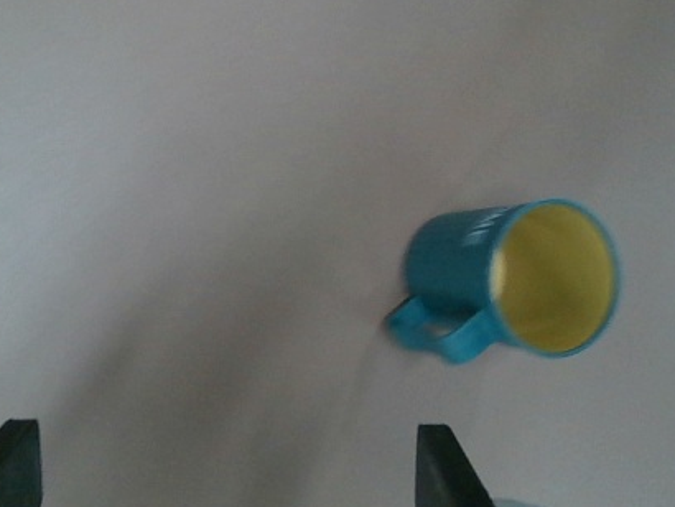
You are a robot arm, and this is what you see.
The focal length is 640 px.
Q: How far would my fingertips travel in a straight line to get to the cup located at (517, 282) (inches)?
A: approximately 12 inches
